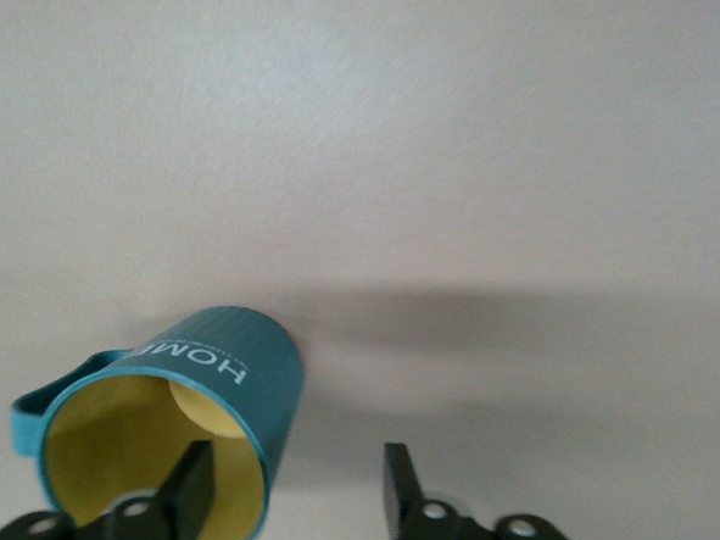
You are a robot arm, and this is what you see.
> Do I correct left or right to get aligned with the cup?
Left
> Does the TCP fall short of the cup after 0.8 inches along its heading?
Yes
